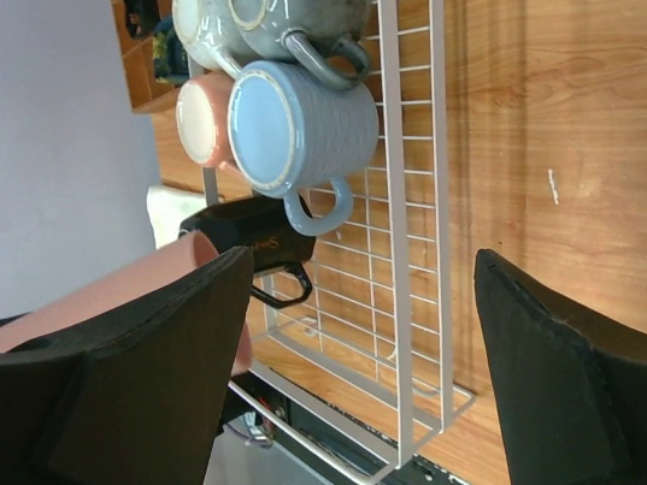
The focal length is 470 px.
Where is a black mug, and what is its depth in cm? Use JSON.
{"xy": [253, 222], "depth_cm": 42.9}
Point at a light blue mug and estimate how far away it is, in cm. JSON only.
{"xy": [301, 134], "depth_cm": 32.4}
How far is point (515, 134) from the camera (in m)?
0.352
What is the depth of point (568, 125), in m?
0.324
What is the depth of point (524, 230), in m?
0.361
